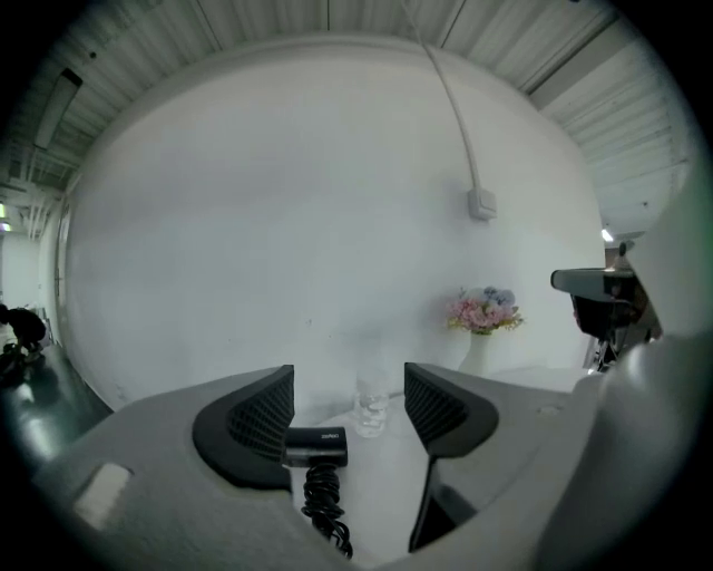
Question: distance camera point column 261, row 291
Round it.
Answer: 0.44 m.

Question: Distance of point column 203, row 247 from the lens? Round it.
Answer: 0.43 m.

Question: Measure point column 261, row 291 to point column 487, row 194, straight line. Round it.
Answer: 0.75 m.

Question: Checking: how far is point column 487, row 194 from my camera right now? Round it.
Answer: 0.41 m.

Question: In this picture, how far from the camera is point column 393, row 286? Round it.
Answer: 0.45 m.

Question: At what distance from the camera does point column 347, row 356 appear? Round it.
Answer: 0.45 m.

